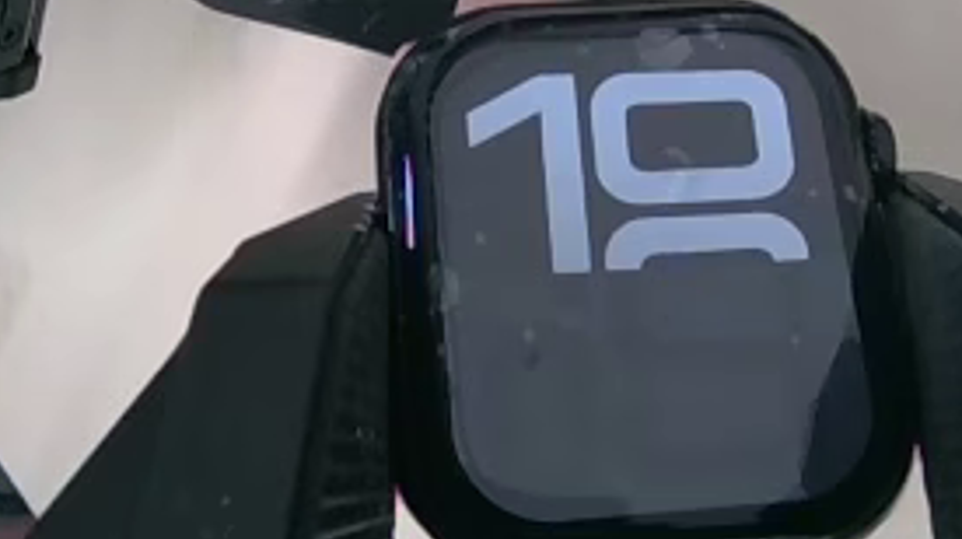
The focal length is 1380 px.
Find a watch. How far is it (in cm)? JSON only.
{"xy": [652, 379], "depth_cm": 9.0}
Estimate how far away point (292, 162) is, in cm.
22.0
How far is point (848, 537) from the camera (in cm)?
8.9
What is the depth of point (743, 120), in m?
0.096
